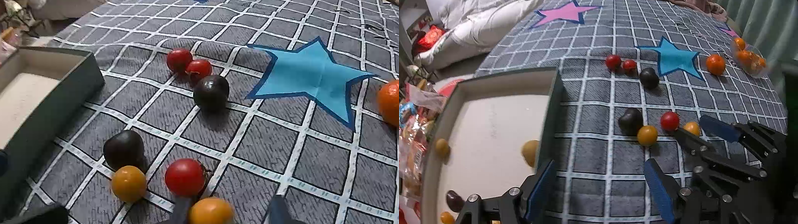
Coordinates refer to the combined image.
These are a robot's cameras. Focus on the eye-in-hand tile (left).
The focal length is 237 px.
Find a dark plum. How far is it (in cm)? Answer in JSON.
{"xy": [123, 148], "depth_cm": 13.1}
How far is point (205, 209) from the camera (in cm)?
10.9
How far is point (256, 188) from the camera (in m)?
0.14
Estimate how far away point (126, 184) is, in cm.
11.9
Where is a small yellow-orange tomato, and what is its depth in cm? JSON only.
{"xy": [211, 219], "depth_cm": 10.7}
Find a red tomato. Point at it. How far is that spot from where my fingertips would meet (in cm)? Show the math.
Where the fingertips would meet: at (231, 209), depth ≈ 12.9 cm
Red tomato: at (184, 177), depth ≈ 12.2 cm
Forward = object depth - fingertip depth = 12.2 - 12.9 = -0.7 cm
Right of the fingertips ≈ -2.4 cm
Down from the fingertips ≈ -1.9 cm
Straight-line distance = sqrt(forward^2 + right^2 + down^2) = sqrt((-0.7)^2 + (-2.4)^2 + (-1.9)^2) = 3.1 cm
